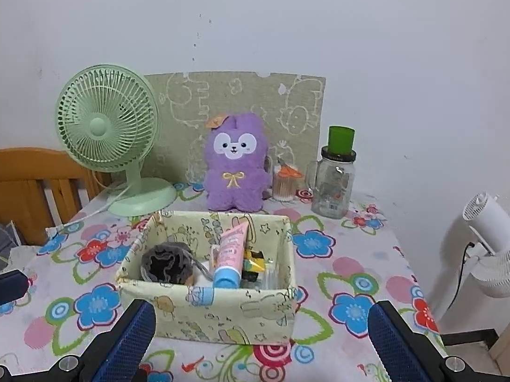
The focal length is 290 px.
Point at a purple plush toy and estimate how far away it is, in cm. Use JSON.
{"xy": [235, 164], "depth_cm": 58.0}
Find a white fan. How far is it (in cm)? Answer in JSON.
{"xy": [506, 241], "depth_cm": 52.6}
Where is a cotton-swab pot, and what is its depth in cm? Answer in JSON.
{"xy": [284, 183], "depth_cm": 63.5}
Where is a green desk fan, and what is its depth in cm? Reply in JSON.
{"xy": [109, 129], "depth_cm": 44.2}
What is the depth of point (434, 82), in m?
0.55
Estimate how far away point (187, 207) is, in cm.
62.3
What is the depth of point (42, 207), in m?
0.78
